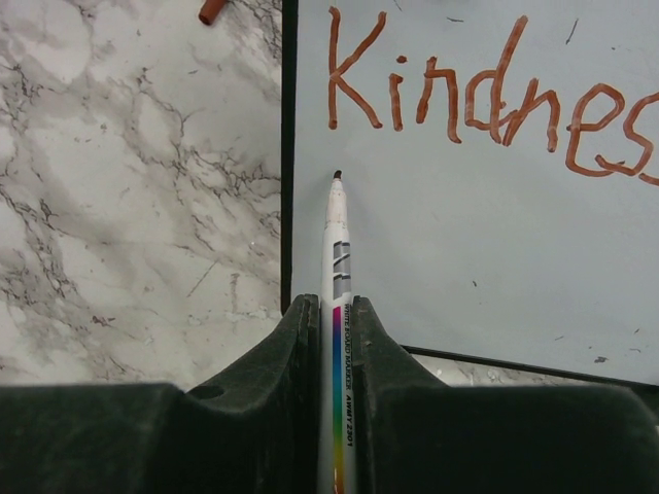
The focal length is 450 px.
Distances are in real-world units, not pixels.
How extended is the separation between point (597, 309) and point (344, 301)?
0.154 metres

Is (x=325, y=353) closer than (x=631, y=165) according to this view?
Yes

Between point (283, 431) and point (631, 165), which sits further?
point (631, 165)

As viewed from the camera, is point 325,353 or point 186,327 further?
point 186,327

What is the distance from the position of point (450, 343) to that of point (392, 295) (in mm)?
48

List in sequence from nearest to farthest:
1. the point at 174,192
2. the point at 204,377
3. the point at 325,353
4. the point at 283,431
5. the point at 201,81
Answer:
the point at 283,431, the point at 325,353, the point at 204,377, the point at 174,192, the point at 201,81

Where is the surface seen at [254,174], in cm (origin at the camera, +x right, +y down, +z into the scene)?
(-5.2, -5.1, 31.8)

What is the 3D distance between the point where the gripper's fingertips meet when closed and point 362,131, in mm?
77

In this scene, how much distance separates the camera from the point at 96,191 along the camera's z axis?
1.033ft

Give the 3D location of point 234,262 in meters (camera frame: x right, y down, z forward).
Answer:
(-0.063, 0.011, 0.301)

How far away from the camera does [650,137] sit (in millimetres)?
162

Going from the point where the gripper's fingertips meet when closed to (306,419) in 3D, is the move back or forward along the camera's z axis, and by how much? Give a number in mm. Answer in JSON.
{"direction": "back", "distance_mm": 50}

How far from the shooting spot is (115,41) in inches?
13.65

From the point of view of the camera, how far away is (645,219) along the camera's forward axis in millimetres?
184

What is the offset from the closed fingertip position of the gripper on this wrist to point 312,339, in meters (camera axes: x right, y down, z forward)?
(-0.007, 0.003, -0.037)

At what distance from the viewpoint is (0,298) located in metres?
0.295

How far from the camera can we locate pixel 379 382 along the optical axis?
3.04 inches

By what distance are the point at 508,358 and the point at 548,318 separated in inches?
1.47

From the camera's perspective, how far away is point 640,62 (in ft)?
0.484

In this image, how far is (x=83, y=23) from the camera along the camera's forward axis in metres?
0.351

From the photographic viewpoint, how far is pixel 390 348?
9.6 cm

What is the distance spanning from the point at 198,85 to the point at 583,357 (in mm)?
316

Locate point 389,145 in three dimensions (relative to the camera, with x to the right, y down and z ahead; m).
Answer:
(0.025, -0.042, 0.185)

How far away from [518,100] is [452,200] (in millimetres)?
50

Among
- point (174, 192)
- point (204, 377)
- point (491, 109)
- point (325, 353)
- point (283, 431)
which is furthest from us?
point (174, 192)

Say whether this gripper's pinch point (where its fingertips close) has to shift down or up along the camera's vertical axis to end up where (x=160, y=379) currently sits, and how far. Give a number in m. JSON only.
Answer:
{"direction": "down", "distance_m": 0.062}

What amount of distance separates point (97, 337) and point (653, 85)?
31.8 cm
